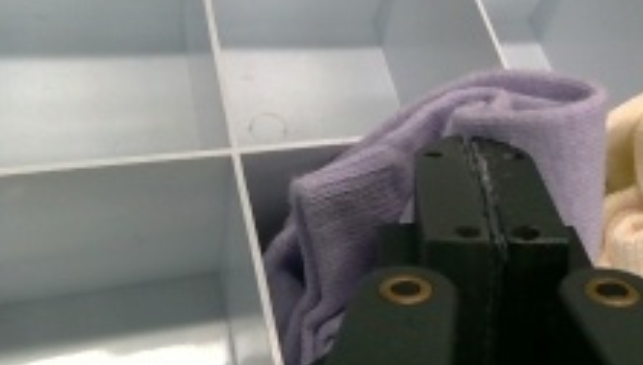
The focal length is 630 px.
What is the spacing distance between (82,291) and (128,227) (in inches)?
1.26

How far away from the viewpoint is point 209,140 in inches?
5.83

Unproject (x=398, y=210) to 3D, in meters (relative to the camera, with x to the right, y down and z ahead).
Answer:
(0.013, 0.004, 0.101)

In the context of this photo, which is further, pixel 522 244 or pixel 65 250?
pixel 65 250

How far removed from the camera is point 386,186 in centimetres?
10.0

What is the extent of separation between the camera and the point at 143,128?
17.9 centimetres

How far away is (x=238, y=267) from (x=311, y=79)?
0.092 m

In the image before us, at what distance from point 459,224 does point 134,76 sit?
0.134m

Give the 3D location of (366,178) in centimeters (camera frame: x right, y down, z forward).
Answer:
(0.7, -0.1, 10.0)

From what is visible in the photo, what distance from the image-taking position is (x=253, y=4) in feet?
0.622

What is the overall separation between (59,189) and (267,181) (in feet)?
0.118

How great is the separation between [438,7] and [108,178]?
0.095 m

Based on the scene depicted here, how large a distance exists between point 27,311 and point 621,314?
0.431 ft

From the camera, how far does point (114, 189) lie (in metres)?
0.117

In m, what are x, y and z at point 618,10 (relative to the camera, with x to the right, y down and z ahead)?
(0.090, -0.052, 0.180)

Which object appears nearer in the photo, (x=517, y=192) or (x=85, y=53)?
(x=517, y=192)

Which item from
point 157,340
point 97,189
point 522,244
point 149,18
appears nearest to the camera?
point 522,244

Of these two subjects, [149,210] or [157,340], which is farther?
[157,340]

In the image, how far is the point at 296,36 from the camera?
0.663 feet

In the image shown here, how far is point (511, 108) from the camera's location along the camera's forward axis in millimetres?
100

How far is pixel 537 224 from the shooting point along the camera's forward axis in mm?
75

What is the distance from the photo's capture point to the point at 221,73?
0.400 ft

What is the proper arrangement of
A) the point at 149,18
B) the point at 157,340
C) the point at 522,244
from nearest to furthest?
the point at 522,244 < the point at 157,340 < the point at 149,18
